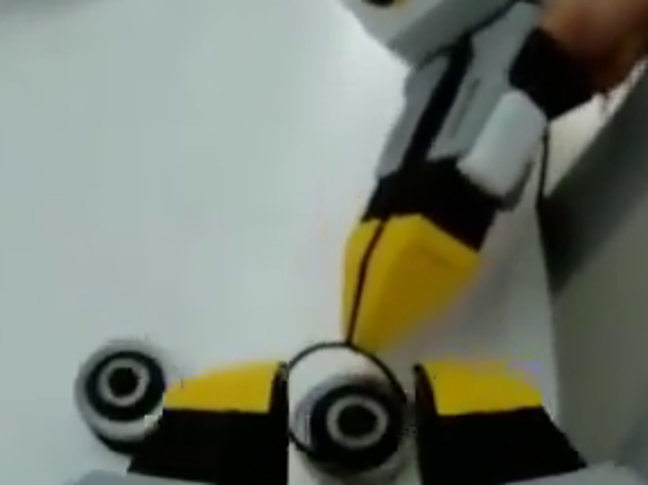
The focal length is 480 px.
Question: How far is the small metal wheel at pixel x=353, y=427 from me, looking through this camera? [cm] No need to be exact.
Answer: 15

Question: How far is point x=409, y=89 from me, looking through this camera? [cm] No need to be exact.
Answer: 21

Question: How far is point x=324, y=258 from me, looking through this camera? [cm] No need to be exact.
Answer: 23

Question: How far is point x=10, y=298 from me, looking through this camera? [cm] No need to be exact.
Answer: 20

Question: How far is point x=425, y=118 from me, looking through this camera? [cm] No need to be exact.
Answer: 19

Question: How far is point x=619, y=5 from me, looking through this camera? [cm] No need to be exact.
Answer: 17

Question: How far does the camera sit from point x=333, y=321? [cm] No need to be exact.
Answer: 20

